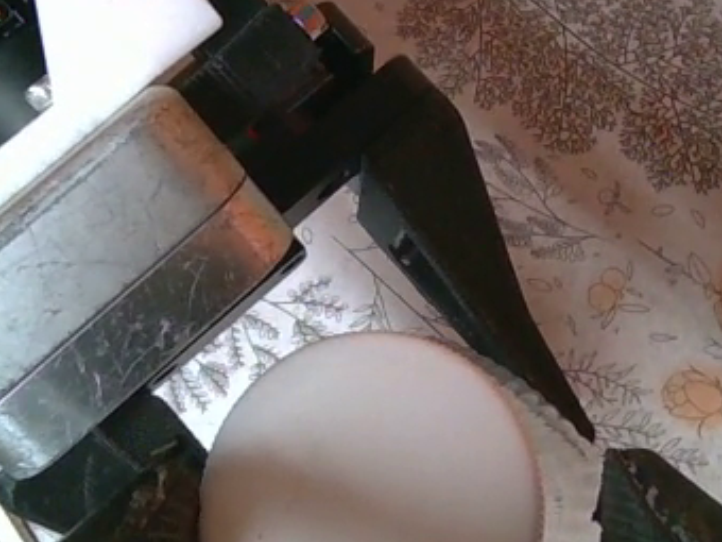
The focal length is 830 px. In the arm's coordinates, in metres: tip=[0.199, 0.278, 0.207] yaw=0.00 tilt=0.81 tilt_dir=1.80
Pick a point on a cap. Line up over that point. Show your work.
Cap: pixel (368, 504)
Going straight down, the gripper lands at: (404, 495)
Gap right in the image ≈ -0.002 m
Gap up in the image ≈ -0.001 m
Image right, in the arm's axes = (cos(yaw), sin(yaw)) = (cos(0.00), sin(0.00)) = (1.000, 0.000)
Image up, in the arm's axes = (-sin(yaw), cos(yaw)) = (0.000, 1.000)
Move = gap right · image right + gap up · image up = -0.002 · (1.000, 0.000) + (-0.001) · (0.000, 1.000) = (-0.002, -0.001) m
Goal = tip + move = (0.199, 0.278) + (-0.002, -0.001) = (0.197, 0.277) m
Distance to move = √((-0.002)² + (-0.001)²) = 0.002 m
Lined up before moving (within 0.02 m)? 0.002 < 0.02, so yes
